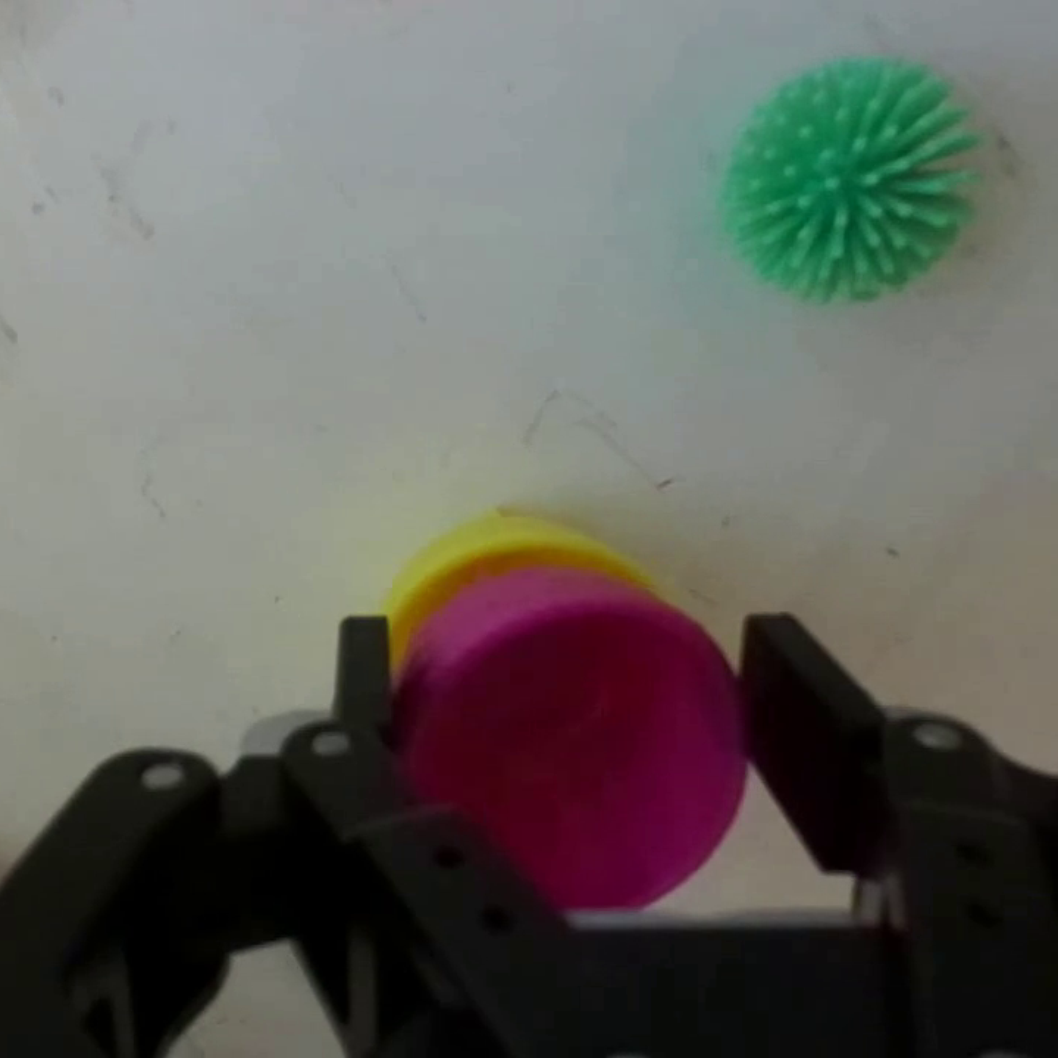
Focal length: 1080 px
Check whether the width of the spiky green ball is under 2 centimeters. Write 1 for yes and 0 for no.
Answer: 0
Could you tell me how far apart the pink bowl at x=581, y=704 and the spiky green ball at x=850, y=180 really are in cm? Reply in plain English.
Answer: The distance is about 9.5 centimeters.
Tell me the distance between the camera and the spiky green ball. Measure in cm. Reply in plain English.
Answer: I'd estimate 17.2 centimeters.
